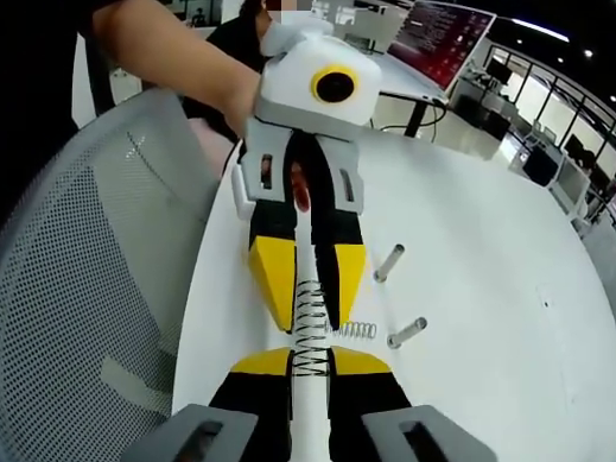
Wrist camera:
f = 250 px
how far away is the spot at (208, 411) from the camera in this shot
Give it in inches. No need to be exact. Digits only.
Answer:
2
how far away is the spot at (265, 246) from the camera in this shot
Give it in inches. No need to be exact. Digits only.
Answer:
5
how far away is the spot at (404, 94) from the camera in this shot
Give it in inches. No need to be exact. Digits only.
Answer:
16
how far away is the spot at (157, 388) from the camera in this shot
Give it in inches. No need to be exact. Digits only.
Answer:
7
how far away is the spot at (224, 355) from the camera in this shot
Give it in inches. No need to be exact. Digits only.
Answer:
8
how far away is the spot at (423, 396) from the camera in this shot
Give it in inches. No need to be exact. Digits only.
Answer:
8
